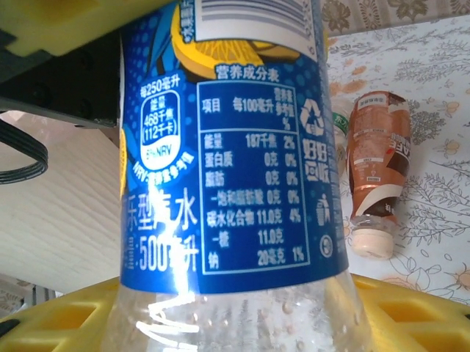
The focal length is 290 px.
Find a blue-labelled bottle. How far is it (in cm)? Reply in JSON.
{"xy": [233, 265], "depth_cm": 5.6}
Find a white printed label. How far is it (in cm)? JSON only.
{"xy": [281, 22], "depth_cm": 6.7}
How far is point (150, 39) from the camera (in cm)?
6.8
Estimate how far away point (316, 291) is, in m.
0.06
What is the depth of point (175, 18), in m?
0.07
